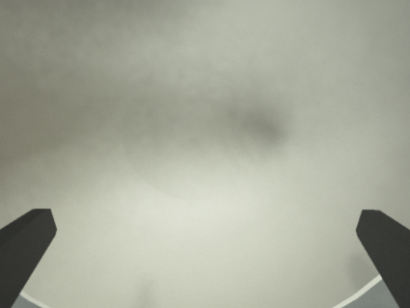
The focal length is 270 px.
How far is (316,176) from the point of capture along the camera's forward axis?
0.131 meters

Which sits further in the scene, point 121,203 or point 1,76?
point 121,203

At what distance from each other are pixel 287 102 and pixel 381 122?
4.0 cm

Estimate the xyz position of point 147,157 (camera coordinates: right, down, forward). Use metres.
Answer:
(-0.031, 0.002, 0.146)

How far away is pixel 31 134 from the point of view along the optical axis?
0.119 m

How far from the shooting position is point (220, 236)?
0.157 metres

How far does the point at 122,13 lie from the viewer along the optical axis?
103mm

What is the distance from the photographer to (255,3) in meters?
0.096

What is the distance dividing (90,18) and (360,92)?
4.08 inches

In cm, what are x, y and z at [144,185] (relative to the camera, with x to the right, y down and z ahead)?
(-3.5, 1.8, 15.3)

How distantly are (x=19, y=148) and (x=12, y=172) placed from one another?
11 millimetres

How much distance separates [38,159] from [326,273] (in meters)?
0.145

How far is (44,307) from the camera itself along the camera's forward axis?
4.78 inches

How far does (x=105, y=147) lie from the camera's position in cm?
14.2

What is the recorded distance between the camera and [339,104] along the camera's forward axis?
0.360ft

